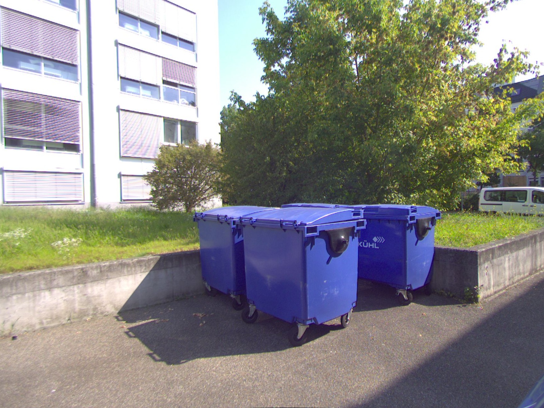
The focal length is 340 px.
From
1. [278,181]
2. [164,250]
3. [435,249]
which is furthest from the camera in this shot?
[278,181]

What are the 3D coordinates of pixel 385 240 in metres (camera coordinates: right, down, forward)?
(1.58, 0.49, 4.65)

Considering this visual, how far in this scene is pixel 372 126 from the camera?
9156 millimetres

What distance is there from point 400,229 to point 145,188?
15.4m

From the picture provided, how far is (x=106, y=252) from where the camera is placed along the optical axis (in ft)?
17.7

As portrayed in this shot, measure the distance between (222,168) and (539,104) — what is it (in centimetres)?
860

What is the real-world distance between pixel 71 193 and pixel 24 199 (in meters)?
1.64

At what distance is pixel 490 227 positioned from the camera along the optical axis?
20.9ft

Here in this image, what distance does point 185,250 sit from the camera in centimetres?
519

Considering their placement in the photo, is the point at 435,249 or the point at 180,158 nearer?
the point at 435,249

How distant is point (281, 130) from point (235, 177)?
6.43 feet

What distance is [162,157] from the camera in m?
13.8

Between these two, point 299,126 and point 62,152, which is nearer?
point 299,126

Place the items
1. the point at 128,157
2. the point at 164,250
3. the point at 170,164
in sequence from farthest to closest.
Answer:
1. the point at 128,157
2. the point at 170,164
3. the point at 164,250

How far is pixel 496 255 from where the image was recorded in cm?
489

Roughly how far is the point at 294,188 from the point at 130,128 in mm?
11391

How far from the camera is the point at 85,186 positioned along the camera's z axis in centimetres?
1568

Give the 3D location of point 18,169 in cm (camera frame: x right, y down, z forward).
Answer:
(-1009, -135, 1397)

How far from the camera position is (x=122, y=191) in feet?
55.0

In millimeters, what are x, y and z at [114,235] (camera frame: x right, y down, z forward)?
(-2953, 561, 6513)

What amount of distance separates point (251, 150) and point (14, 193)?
402 inches

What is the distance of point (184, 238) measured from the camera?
6.82m

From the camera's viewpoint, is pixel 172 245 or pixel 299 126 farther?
pixel 299 126
